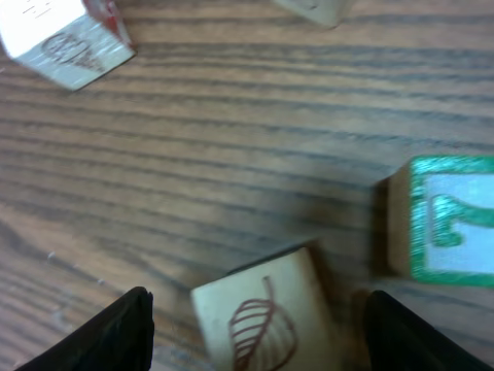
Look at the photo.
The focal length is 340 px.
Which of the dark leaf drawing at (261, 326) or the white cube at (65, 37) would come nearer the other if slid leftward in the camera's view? the dark leaf drawing
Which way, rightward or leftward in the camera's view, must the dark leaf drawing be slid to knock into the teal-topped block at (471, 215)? rightward
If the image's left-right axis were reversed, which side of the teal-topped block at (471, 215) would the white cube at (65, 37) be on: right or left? right
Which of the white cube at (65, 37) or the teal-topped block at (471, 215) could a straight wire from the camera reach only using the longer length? the white cube
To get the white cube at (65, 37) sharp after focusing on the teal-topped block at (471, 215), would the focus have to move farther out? yes
